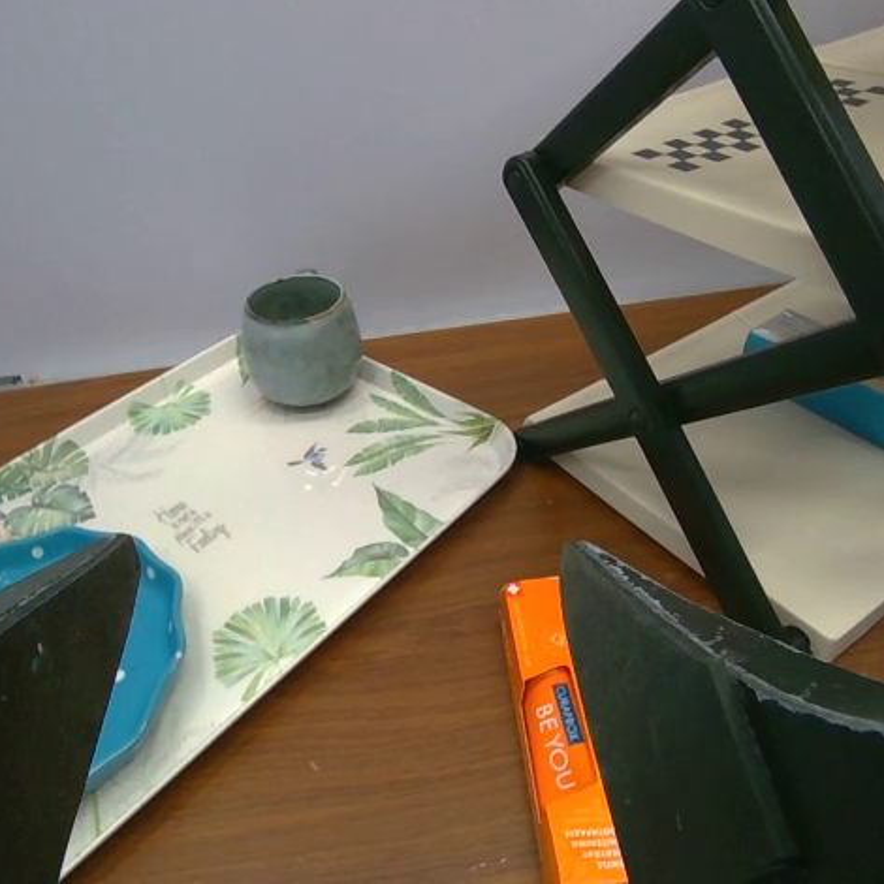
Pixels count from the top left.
How far is it from the fingertips to the orange carton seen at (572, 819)?
1: 24cm
2: 6cm
3: 3cm
4: 12cm
1: 24cm
